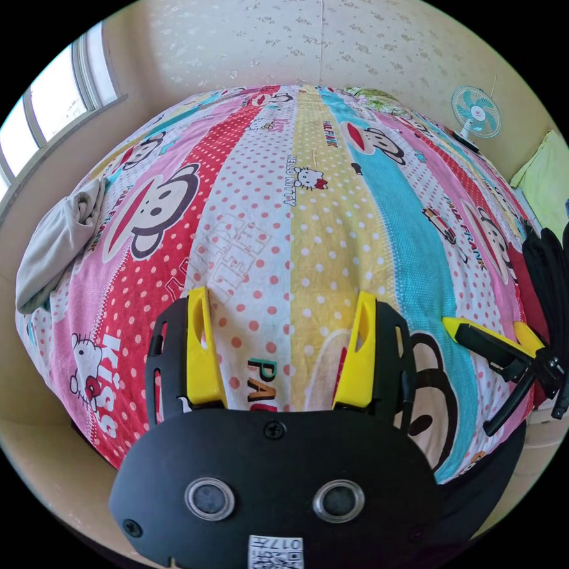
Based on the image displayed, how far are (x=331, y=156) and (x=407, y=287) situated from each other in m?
0.235

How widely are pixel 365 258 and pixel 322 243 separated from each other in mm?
43

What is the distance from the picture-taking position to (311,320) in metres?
0.129

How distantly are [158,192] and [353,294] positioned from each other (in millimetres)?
296

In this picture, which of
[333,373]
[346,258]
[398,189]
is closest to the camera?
[333,373]

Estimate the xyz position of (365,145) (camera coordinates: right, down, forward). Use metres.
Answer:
(0.168, -0.290, 0.287)

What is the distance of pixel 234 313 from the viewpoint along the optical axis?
0.132 metres

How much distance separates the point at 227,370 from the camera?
112 millimetres

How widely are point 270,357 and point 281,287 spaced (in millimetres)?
53

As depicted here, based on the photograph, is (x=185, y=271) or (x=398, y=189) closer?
(x=185, y=271)

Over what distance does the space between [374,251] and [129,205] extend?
34.9 centimetres

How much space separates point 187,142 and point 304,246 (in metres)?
0.393

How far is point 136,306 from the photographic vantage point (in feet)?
0.439

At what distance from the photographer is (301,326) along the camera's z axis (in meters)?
0.127

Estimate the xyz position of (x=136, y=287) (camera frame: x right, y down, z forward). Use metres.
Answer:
(-0.147, 0.002, 0.143)

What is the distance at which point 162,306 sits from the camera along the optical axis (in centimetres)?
13.3

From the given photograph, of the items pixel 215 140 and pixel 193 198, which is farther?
pixel 215 140

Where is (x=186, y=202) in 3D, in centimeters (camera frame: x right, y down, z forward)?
(-12.0, -10.2, 19.1)

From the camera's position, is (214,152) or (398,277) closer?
(398,277)

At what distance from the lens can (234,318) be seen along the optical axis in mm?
130

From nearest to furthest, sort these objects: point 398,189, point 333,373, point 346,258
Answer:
point 333,373 < point 346,258 < point 398,189

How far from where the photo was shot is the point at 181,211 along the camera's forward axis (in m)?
0.185

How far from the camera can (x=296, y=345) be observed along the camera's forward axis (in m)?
0.122
